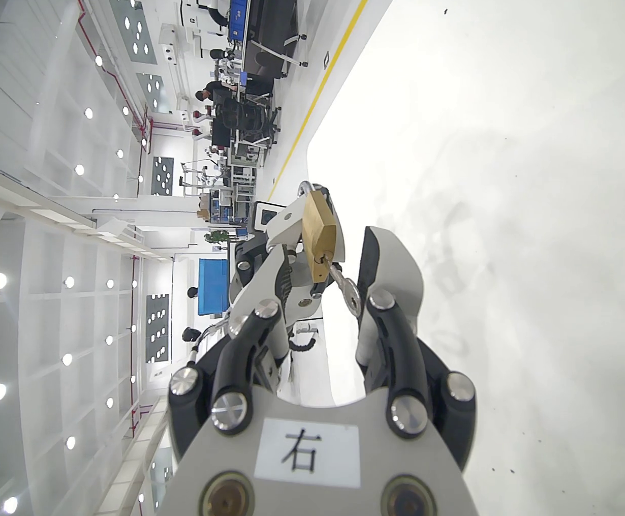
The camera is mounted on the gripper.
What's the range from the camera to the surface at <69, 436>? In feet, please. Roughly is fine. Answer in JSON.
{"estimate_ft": 13}
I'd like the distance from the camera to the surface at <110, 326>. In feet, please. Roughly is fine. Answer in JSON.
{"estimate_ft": 17}
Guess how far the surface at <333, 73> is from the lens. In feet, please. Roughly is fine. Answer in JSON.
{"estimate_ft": 7}
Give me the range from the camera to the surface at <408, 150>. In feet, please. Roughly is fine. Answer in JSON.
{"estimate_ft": 1}
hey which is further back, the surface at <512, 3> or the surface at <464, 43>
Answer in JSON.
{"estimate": "surface at <464, 43>"}
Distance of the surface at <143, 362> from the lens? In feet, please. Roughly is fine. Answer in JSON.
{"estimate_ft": 19}
